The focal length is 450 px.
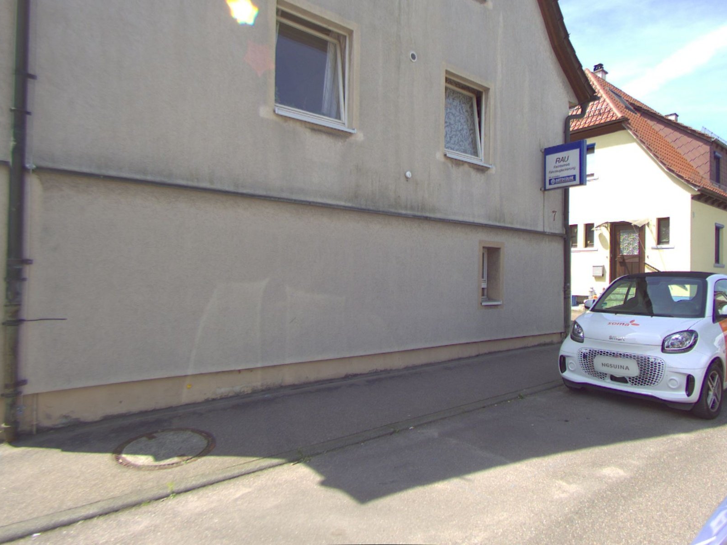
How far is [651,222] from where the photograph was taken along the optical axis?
14.3m

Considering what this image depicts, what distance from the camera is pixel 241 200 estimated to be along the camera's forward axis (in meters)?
5.03

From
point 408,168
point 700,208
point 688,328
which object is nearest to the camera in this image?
point 688,328

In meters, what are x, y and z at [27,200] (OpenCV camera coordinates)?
(-2.81, -0.58, 3.92)

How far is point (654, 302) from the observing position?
6546 millimetres

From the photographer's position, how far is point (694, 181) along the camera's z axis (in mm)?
13085

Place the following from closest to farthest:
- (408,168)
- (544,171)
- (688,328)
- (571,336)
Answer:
(688,328) < (571,336) < (408,168) < (544,171)

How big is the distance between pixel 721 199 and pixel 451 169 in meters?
12.9

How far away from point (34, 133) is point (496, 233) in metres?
6.28

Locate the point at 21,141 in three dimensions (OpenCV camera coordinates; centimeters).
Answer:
(-285, -105, 391)

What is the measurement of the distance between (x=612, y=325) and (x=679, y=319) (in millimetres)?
674

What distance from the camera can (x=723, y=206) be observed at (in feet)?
49.2

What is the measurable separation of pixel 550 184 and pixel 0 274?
8153mm

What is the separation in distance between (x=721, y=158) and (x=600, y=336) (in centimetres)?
1688

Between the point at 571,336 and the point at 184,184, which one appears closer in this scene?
the point at 184,184

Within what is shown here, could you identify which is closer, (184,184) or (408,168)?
(184,184)

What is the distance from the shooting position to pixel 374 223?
241 inches

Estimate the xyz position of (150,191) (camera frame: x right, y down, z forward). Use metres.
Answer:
(-2.08, -0.76, 4.50)

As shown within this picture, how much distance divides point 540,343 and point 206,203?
6.54 m

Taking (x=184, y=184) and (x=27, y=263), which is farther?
(x=184, y=184)

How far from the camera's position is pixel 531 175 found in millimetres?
8341

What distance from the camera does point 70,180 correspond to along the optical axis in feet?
13.5

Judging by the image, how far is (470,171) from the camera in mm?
7325
